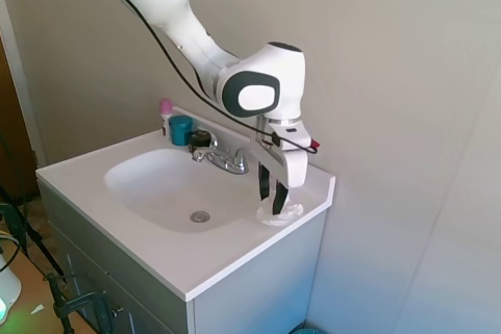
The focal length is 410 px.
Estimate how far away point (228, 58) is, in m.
0.765
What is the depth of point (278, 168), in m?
0.823
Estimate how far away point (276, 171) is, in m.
0.835
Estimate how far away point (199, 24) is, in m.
0.744
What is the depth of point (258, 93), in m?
0.722
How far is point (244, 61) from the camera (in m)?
0.726
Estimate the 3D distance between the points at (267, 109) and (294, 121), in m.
0.073
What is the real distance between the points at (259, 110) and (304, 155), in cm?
12.4
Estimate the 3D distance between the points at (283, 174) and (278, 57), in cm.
21.5
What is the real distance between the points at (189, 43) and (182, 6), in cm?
11.3
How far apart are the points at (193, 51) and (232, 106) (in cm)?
14.0
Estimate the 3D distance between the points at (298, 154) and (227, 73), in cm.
19.8
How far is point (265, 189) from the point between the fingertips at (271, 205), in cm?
4.2
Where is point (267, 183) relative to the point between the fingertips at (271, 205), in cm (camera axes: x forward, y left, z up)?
0.8, 0.9, 5.1
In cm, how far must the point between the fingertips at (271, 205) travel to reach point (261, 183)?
5.5
